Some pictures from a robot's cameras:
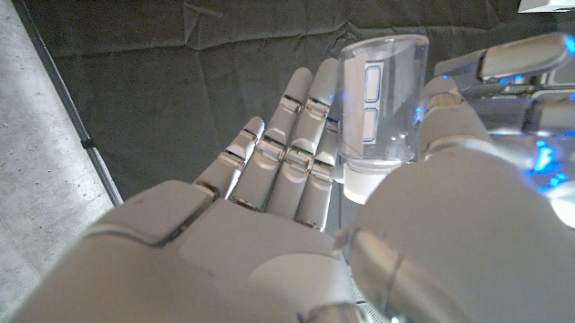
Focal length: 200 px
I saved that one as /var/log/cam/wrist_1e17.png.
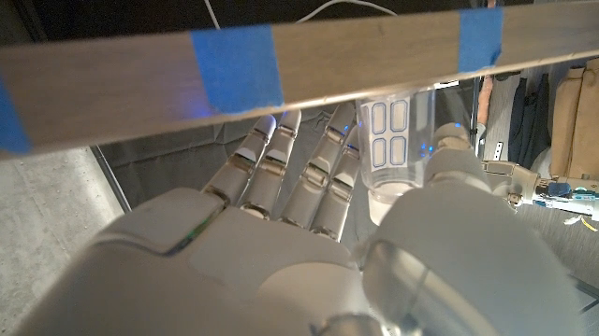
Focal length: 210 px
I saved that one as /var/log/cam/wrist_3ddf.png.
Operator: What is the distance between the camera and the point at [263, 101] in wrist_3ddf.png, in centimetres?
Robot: 7.0 cm
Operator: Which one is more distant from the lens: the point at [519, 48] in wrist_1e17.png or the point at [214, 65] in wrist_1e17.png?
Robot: the point at [214, 65] in wrist_1e17.png
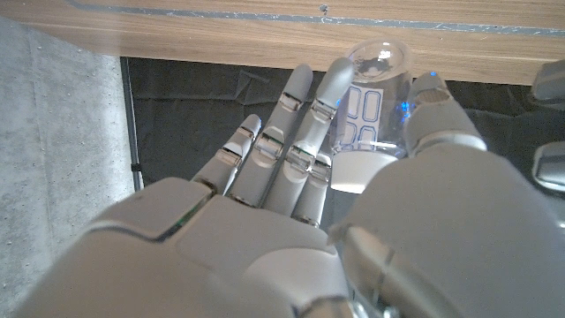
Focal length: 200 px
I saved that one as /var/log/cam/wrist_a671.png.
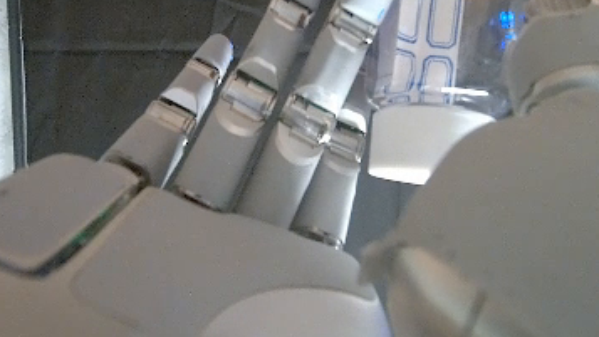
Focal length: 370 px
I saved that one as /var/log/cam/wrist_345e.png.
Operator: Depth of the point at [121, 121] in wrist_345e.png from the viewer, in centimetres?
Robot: 64.3 cm
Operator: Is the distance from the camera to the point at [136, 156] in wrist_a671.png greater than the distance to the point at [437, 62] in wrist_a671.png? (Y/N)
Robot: Y
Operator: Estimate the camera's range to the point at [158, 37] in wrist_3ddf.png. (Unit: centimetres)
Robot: 5.8 cm
